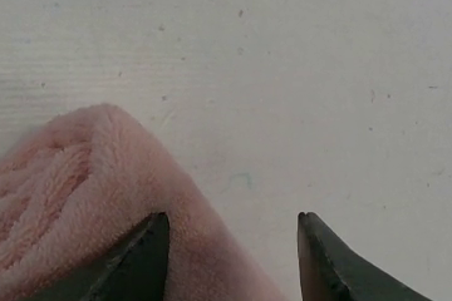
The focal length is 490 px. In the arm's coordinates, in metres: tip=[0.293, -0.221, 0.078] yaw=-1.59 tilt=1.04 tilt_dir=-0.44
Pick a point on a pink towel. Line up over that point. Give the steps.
Pink towel: at (83, 179)
Where the gripper would land: (218, 219)
Error right in the image ~ -0.042 m
Error up in the image ~ 0.012 m
Image right, in the arm's axes = (cos(yaw), sin(yaw)) = (cos(-1.59), sin(-1.59)) = (-0.019, -1.000)
Image up, in the arm's axes = (-sin(yaw), cos(yaw)) = (1.000, -0.019)
Move = error right * image right + error up * image up = -0.042 * (-0.019, -1.000) + 0.012 * (1.000, -0.019) = (0.013, 0.042) m
Target = tip + move = (0.293, -0.221) + (0.013, 0.042) = (0.306, -0.179) m
Distance to move = sqrt(0.013**2 + 0.042**2) = 0.044 m
Already lined up (within 0.02 m)? 0.044 >= 0.02, so no
